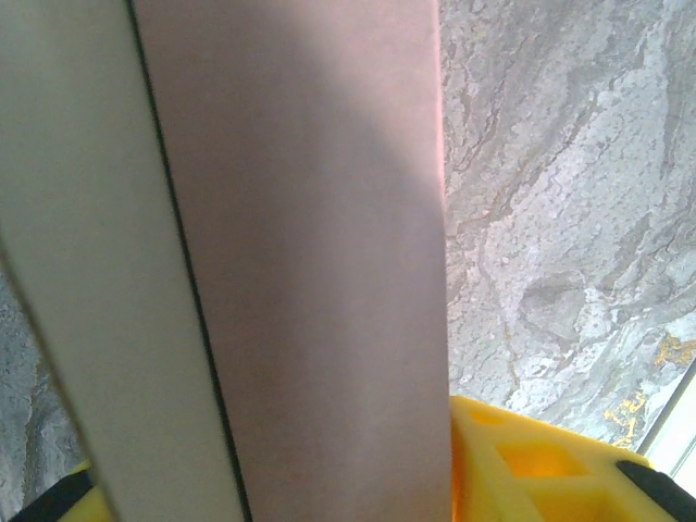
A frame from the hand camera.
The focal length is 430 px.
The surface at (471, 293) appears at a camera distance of 19.5 centimeters.
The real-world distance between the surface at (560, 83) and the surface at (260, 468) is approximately 16.8 centimeters.
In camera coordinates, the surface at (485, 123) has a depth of 16.9 centimeters.
